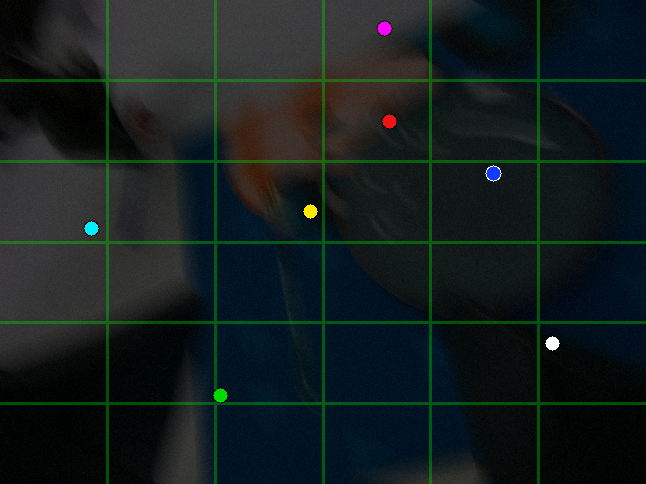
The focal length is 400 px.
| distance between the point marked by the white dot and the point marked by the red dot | 32.1 cm |
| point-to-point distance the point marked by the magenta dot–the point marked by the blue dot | 23.2 cm |
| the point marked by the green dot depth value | 37.0 cm |
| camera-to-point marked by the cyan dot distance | 52.6 cm |
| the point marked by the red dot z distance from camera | 37.9 cm |
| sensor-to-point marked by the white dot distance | 8.8 cm |
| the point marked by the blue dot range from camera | 34.1 cm |
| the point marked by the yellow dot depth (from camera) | 40.3 cm |
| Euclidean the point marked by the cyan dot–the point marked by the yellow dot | 32.0 cm |
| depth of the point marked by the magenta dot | 45.6 cm |
